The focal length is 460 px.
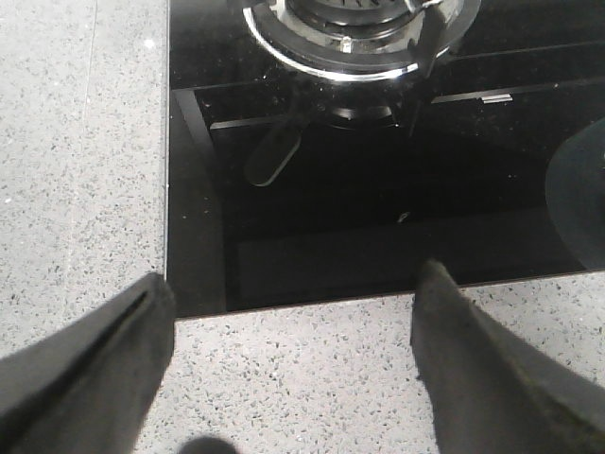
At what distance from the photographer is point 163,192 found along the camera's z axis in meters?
0.306

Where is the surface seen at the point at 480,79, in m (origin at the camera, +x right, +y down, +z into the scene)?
(0.127, -0.090, 0.333)

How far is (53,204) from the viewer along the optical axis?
0.305 metres

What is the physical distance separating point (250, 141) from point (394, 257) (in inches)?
4.92

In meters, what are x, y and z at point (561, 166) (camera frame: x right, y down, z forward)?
(0.165, -0.025, 0.300)

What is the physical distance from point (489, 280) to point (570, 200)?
7.7 cm

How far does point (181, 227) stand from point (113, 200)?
51mm

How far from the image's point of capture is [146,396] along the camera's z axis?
98 mm

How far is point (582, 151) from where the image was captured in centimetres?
30.5

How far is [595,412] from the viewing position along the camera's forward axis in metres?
0.064

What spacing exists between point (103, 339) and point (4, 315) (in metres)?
0.243

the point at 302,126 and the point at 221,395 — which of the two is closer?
the point at 221,395

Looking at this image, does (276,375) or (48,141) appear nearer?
(276,375)

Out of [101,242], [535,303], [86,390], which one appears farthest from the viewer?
[101,242]

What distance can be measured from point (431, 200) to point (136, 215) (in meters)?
0.189

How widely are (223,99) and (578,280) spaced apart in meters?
0.256

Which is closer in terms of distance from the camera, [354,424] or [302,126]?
[354,424]

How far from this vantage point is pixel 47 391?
6.5cm

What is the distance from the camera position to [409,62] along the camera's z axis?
32.9 centimetres

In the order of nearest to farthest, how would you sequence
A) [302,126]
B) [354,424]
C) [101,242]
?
[354,424] → [101,242] → [302,126]

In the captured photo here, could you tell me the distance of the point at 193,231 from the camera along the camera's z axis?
0.290 meters

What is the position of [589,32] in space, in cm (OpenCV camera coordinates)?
(21.4, -13.0, 34.9)

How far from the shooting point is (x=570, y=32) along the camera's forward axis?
350 millimetres
